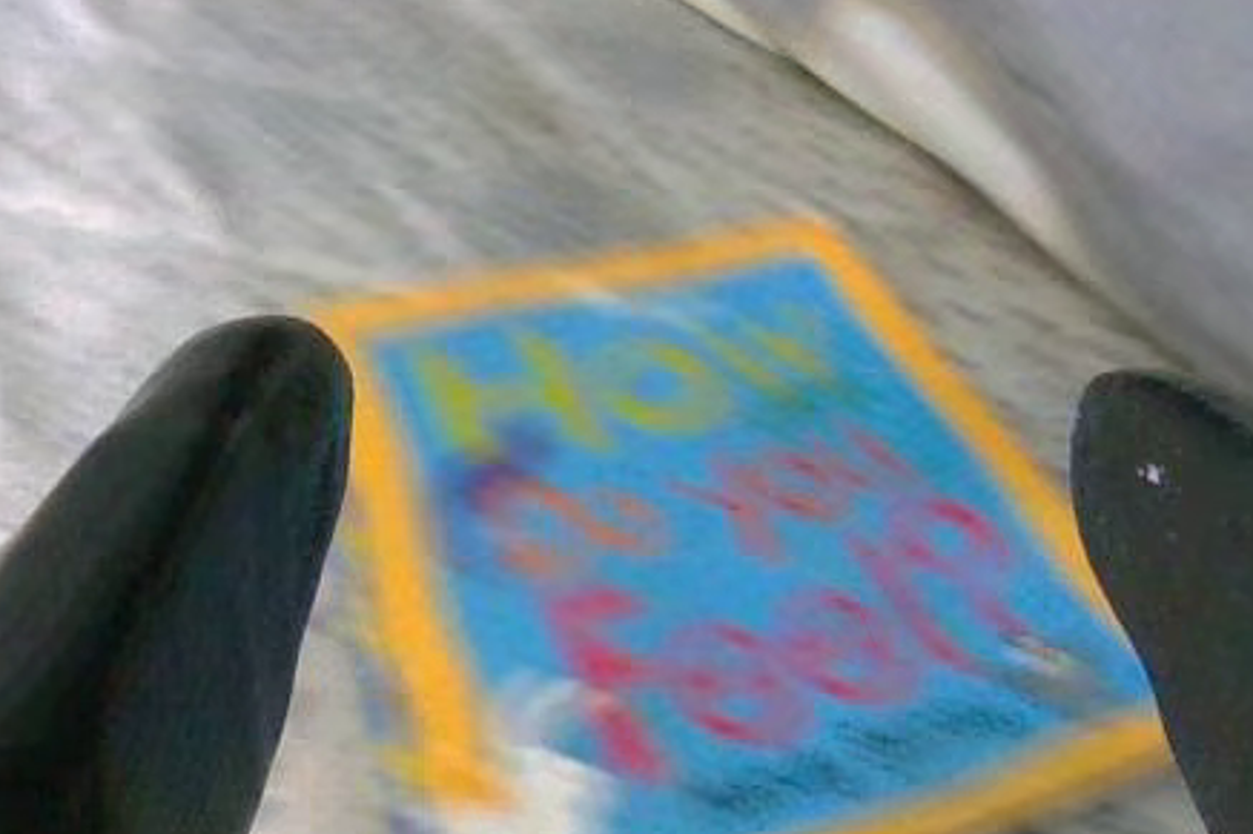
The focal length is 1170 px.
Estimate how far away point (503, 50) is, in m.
0.45
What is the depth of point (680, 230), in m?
0.37
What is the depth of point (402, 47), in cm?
44.9
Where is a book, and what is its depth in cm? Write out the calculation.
Location: (732, 588)
Edges: (361, 688), (1010, 435)
Apparent size = sqrt((1010 - 361)^2 + (688 - 435)^2) = 697 px
Real size ≈ 16.6 cm
Depth = focal length * real size / apparent size = 1170 * 16.6 / 697 = 27.9 cm
